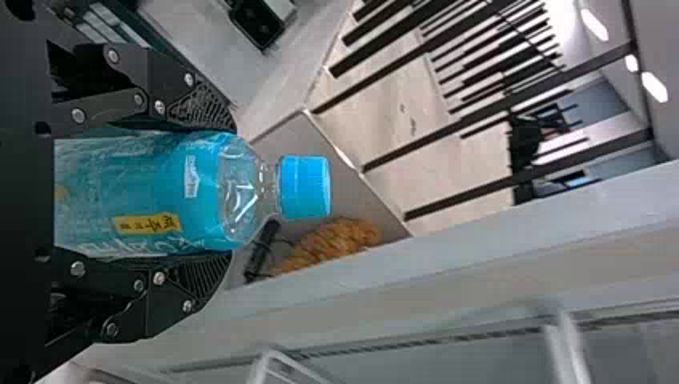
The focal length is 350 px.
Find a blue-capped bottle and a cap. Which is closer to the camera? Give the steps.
Blue-capped bottle: at (168, 194), depth ≈ 14.8 cm
Cap: at (305, 186), depth ≈ 17.3 cm
Depths: 14.8 < 17.3
Closer: blue-capped bottle
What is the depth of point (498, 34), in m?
3.365
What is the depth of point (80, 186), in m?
0.157
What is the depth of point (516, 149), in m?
4.495
